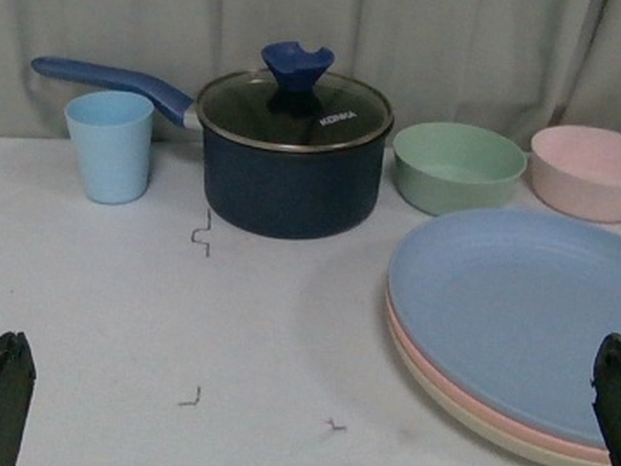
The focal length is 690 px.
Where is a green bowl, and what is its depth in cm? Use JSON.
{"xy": [462, 149], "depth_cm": 67.4}
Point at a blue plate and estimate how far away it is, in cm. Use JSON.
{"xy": [507, 297], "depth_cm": 50.1}
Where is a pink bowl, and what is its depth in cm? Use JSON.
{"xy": [614, 167], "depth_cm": 66.8}
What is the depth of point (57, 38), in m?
0.651
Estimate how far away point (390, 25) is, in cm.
63.2
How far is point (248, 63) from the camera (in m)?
0.656
